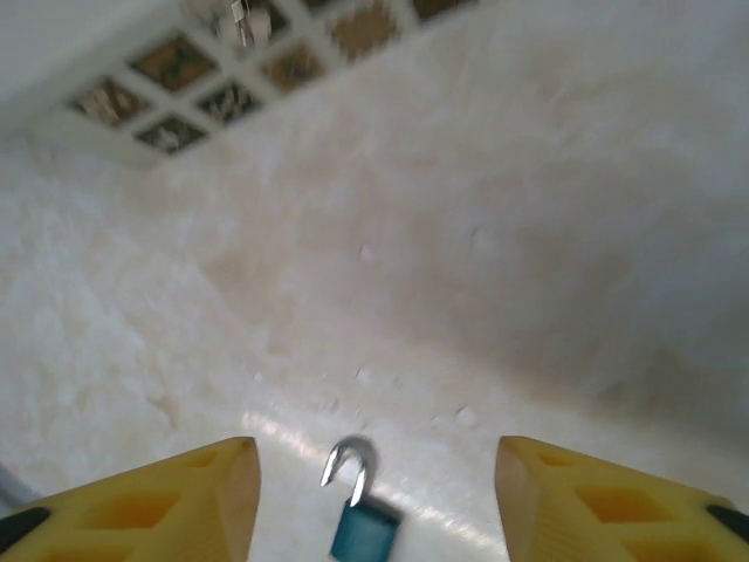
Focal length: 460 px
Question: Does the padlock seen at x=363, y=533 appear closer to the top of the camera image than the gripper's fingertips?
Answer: No

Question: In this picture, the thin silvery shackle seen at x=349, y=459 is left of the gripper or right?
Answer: Left

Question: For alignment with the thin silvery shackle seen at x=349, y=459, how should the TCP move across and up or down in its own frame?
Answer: 1 centimetre left; 9 centimetres down

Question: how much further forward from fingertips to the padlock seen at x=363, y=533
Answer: 6 centimetres

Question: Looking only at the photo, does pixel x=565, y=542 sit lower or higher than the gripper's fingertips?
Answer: Lower

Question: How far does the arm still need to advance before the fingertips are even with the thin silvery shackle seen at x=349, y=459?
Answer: 8 centimetres

